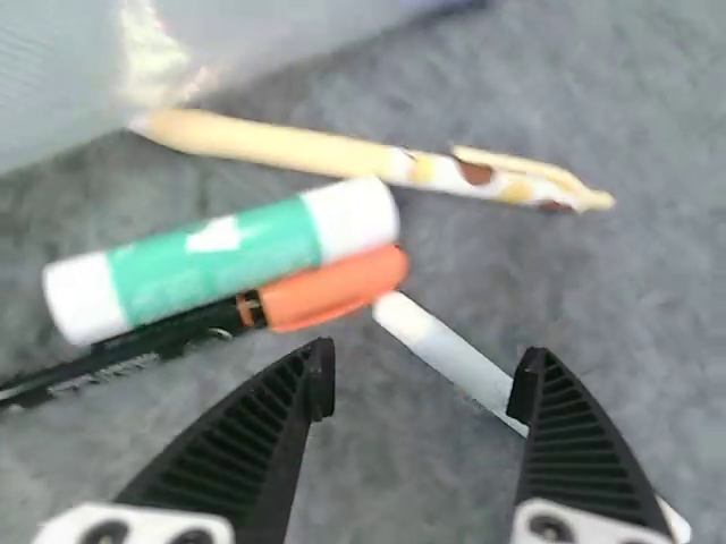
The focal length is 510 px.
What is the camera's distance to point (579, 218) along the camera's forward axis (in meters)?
0.176

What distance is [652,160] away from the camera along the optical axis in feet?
0.609

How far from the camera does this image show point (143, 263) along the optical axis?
0.122m

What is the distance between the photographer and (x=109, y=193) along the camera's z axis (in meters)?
0.133

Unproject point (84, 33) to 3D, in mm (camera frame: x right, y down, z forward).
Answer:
(-74, -62, 131)

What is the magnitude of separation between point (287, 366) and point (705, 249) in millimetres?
167

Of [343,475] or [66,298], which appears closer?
[66,298]

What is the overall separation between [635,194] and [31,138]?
0.615 ft

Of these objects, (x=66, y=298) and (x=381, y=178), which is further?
(x=381, y=178)

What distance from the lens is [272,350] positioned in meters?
0.146

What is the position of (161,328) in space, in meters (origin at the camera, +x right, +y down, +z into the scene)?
(-0.053, 0.014, 0.129)

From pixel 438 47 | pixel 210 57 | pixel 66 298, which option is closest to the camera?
pixel 66 298

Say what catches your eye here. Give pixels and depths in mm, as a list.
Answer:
- white pen [454, 363]: 161 mm
- yellow pen [363, 160]: 149 mm

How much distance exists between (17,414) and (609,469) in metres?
0.135

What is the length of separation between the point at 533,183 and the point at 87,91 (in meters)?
0.129

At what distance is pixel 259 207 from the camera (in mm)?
134

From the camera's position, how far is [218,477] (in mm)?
83

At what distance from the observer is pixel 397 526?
0.157 metres
